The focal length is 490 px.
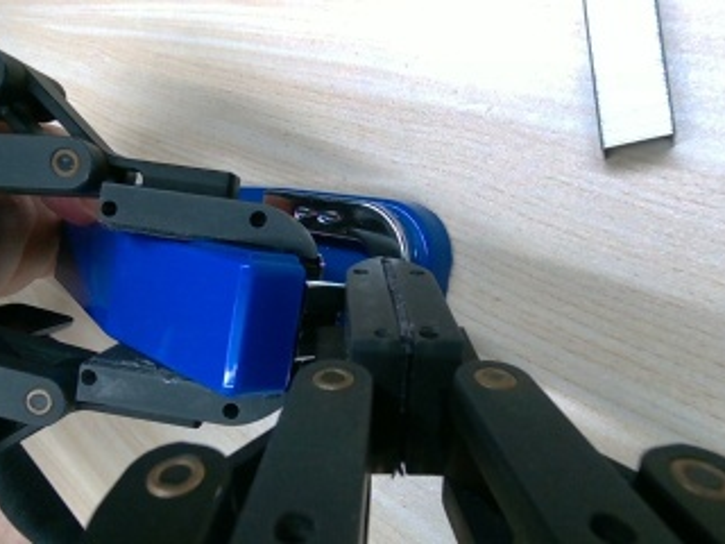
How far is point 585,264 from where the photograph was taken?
0.354 feet

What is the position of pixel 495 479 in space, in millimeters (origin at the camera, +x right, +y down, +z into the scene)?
(14, 22, 52)

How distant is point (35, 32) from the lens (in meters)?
0.25

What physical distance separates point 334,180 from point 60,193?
74 mm

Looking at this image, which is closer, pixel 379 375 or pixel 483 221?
pixel 379 375

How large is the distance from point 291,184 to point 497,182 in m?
0.06

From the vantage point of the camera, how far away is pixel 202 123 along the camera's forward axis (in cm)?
17.4

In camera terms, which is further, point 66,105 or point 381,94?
point 381,94

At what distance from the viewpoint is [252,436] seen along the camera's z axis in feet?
0.48

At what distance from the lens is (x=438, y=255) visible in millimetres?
119

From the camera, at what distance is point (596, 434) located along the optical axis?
104mm

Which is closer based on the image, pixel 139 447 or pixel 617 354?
pixel 617 354

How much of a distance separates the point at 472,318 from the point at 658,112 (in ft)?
0.19

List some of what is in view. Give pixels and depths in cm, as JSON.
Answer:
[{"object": "metal staple channel", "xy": [361, 221], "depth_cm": 11.5}, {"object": "stapler", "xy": [191, 307], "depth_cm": 8.4}]

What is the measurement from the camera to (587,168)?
0.359ft

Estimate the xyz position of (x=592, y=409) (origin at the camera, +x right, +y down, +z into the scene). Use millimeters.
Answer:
(48, 29, 105)

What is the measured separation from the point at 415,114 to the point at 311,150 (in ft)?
0.11

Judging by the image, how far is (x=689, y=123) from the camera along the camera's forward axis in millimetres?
101
